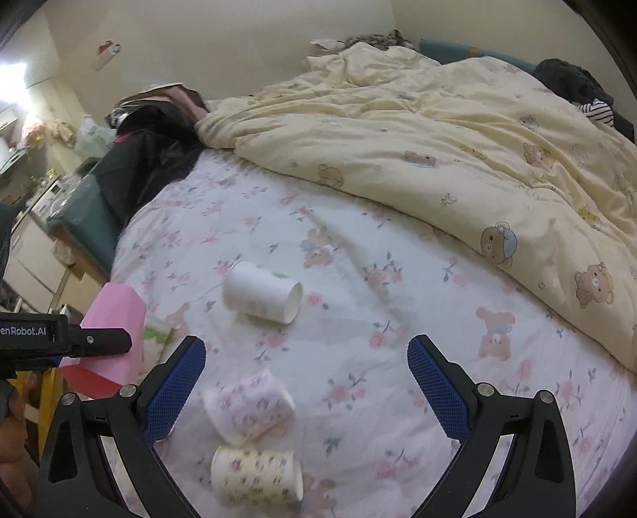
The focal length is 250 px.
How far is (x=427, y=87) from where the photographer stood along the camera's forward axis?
55.9cm

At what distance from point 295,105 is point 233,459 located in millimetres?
747

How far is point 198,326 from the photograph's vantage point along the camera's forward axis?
1.055 ft

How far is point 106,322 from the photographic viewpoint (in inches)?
5.47

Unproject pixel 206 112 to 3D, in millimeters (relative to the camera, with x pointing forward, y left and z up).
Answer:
(942, 517, 696)

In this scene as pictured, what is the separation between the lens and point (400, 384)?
0.22 metres

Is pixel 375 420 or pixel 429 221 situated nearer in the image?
pixel 375 420

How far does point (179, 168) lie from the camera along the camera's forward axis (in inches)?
28.65

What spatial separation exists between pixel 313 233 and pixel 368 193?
0.352 ft

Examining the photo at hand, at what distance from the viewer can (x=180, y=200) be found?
55.5 cm

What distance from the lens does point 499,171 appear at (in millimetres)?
318

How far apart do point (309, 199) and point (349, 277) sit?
18.7cm

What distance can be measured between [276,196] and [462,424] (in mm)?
476

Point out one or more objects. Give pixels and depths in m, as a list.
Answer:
- cream bear-print duvet (458, 159): 0.338 m

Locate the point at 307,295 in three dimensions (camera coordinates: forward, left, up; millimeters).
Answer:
(324, 14, -48)

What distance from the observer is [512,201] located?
251 millimetres

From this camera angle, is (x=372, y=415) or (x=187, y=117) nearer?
(x=372, y=415)

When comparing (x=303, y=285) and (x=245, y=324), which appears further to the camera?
(x=303, y=285)
